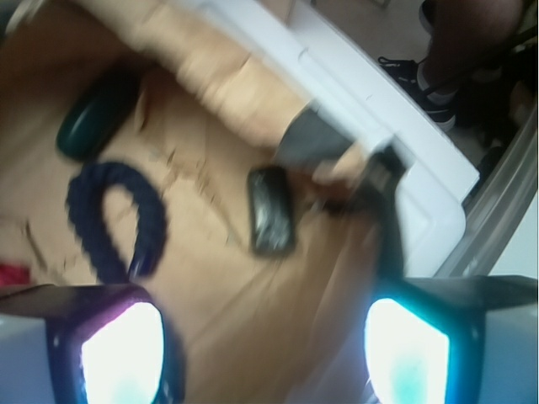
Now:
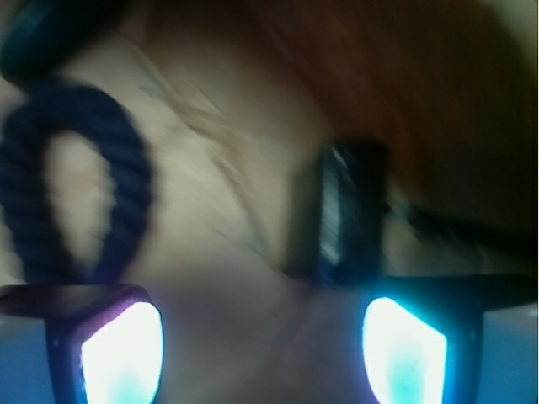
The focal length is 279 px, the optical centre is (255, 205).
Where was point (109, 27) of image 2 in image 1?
[126, 121]
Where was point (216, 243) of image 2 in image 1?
[206, 242]
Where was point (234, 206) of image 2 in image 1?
[215, 217]
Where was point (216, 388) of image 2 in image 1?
[218, 337]
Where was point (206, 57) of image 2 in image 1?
[186, 129]
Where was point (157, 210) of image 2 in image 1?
[168, 226]
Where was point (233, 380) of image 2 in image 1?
[229, 331]
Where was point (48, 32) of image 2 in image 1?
[91, 132]
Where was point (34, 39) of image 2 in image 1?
[84, 136]
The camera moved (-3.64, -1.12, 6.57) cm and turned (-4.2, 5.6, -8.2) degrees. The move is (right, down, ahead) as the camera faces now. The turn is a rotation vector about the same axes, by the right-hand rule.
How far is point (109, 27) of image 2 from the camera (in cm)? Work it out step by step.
Match in image 1: (126, 121)
Lens distortion: too large to triangulate
Depth: about 10.7 cm
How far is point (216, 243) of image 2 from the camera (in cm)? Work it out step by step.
Match in image 1: (206, 242)
Lens distortion: small
Corrected for the turn = (206, 242) rotated by (4.2, -5.6, 8.2) degrees = (174, 213)
Parallax in x = 174 - 216 = -42 px
Pixels from centre = 174 - 255 = -81 px
Depth = (focal length * move right - pixels from centre * move ahead) / parallax = (279 * (-3.64) - (-81) * 6.57) / (-42) = (-1015.56 - (-532.17)) / (-42) = -483.39 / (-42) = 11.5 cm
